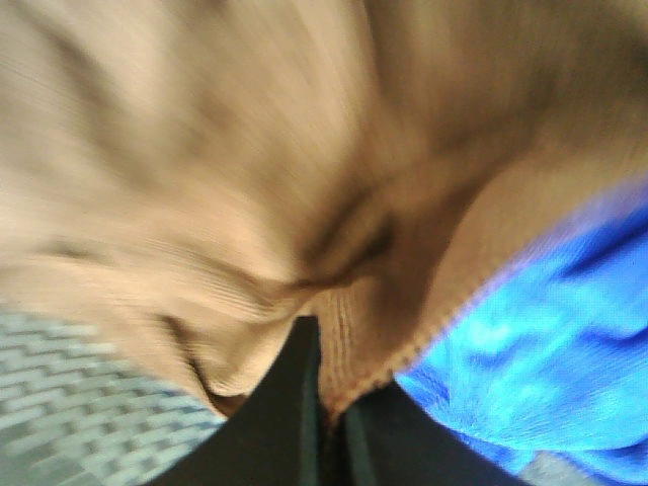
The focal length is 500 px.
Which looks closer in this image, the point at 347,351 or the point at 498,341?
the point at 347,351

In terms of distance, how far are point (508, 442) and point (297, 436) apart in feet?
0.55

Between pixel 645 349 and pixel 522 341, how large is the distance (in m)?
0.04

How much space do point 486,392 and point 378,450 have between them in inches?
6.16

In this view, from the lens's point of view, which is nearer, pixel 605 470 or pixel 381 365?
pixel 381 365

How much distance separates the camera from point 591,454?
0.20m

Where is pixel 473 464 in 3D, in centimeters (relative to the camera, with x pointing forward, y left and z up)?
(6.3, -1.9, -3.0)

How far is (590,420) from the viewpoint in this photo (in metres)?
0.19

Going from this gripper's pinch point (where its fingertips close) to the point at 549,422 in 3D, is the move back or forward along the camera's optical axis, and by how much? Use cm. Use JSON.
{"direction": "forward", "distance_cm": 7.7}

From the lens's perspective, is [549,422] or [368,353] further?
[549,422]

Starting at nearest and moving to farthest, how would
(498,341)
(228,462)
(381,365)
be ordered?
(228,462) < (381,365) < (498,341)

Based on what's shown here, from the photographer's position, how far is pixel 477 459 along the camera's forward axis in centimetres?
6.4

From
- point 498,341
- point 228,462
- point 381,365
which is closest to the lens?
point 228,462

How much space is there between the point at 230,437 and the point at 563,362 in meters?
0.16

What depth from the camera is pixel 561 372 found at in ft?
0.63

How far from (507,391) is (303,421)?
0.15 meters

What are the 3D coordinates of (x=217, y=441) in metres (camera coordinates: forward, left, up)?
(0.069, 0.014, -0.030)

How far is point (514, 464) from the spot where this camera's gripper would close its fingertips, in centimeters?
14.7

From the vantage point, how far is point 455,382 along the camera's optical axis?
0.21 m

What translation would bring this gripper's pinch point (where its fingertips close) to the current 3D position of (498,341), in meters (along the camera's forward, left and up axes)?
(0.076, -0.069, -0.016)

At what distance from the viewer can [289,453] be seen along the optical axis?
0.07 metres

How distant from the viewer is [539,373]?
0.20 m

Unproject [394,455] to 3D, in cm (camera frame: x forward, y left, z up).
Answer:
(6.5, -0.9, -3.0)

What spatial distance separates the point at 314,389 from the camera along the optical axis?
3.41 inches

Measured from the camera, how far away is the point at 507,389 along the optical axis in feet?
0.66
